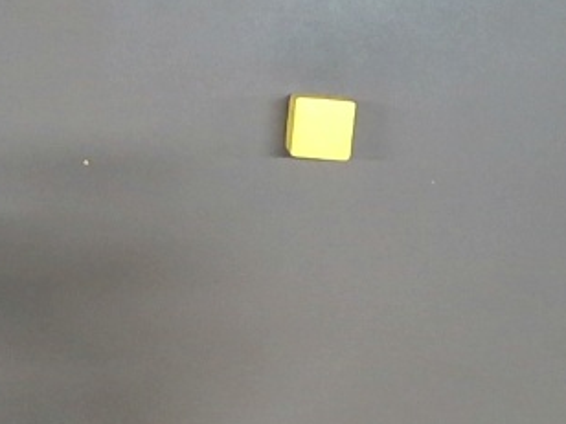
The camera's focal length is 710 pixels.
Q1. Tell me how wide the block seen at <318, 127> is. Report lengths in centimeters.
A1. 5.6 centimeters

